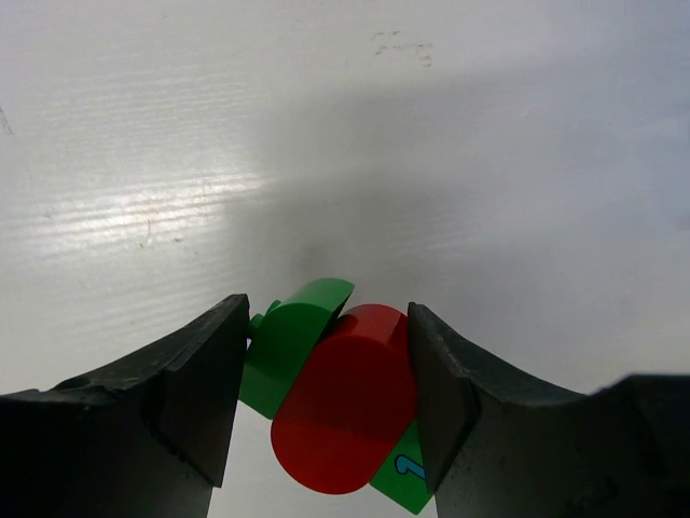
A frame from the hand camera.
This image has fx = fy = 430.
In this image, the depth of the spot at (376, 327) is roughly 135 mm.
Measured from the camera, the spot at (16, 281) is 187 mm away.
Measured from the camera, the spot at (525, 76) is 200 mm away.
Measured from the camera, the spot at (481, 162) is 206 mm away.
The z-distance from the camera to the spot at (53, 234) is 185 mm.
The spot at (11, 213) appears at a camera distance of 181 mm.
